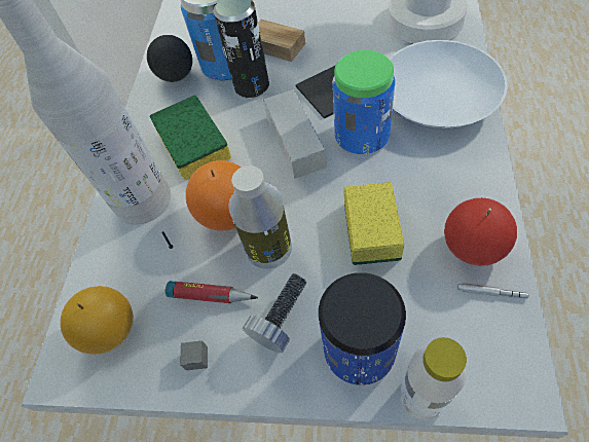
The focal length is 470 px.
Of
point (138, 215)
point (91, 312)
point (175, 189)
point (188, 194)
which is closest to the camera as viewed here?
point (91, 312)

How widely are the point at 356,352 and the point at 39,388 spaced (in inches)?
13.73

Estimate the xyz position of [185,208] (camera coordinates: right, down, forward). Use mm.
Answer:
(-139, -16, 608)

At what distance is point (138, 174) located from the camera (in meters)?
0.539

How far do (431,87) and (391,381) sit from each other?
1.364 ft

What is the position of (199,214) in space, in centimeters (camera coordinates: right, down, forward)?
(-10.6, -0.7, 53.5)

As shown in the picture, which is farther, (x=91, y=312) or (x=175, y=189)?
(x=175, y=189)

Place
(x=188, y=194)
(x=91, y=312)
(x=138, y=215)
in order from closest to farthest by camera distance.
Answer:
(x=91, y=312), (x=188, y=194), (x=138, y=215)

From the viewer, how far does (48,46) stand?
412 millimetres

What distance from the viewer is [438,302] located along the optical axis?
0.507 meters

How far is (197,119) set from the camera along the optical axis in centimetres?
64.7

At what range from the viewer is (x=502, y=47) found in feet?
5.680

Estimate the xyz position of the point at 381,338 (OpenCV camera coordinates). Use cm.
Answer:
(7.1, 9.6, 38.2)

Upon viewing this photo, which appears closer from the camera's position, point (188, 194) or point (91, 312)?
point (91, 312)

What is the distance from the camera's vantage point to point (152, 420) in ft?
3.791

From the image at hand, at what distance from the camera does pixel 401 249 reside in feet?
1.687

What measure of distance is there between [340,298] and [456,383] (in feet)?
0.369

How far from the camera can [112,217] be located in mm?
612

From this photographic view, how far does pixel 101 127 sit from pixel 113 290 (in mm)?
167

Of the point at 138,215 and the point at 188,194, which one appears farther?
the point at 138,215

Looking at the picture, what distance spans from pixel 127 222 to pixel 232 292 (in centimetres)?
18.1

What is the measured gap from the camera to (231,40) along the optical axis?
616 mm

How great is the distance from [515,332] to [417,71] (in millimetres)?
392
